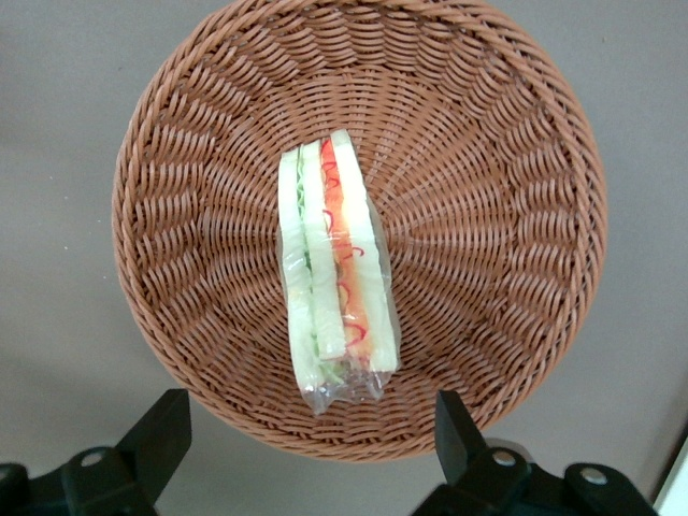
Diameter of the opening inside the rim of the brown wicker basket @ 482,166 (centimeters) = 27.5
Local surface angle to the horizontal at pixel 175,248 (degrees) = 63
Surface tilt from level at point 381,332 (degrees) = 38
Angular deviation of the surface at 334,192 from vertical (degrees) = 48
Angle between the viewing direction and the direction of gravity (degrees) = 12
